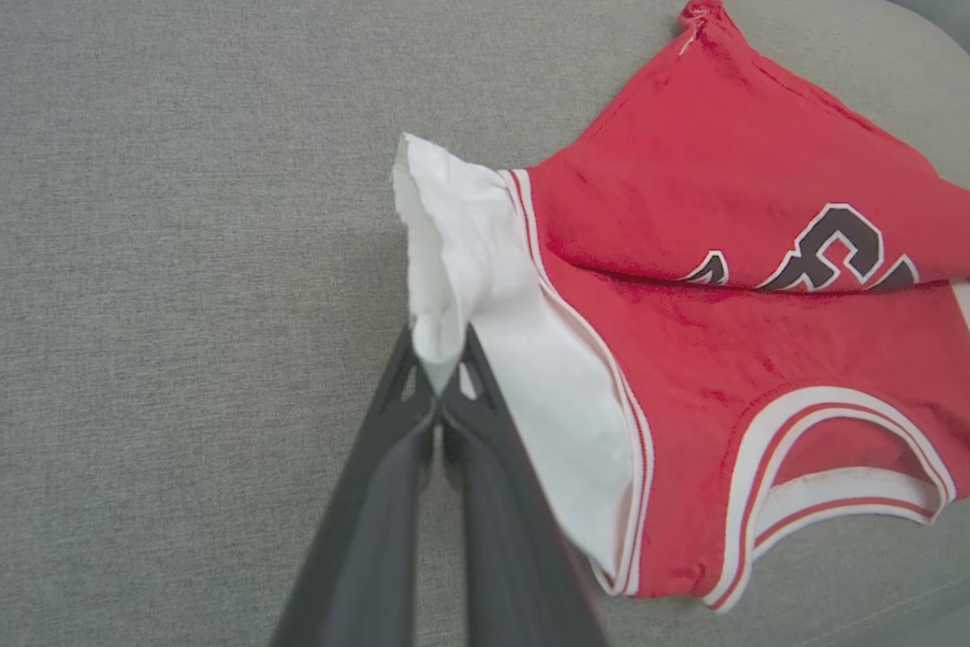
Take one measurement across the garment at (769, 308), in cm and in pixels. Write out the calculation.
Actual size ≈ 27.0 cm
Opposite edges: (649, 62), (869, 512)
Size in pixels = √((869 − 649)² + (512 − 62)²) = 501 px
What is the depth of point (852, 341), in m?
0.265
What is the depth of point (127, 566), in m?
0.174
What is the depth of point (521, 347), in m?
0.136
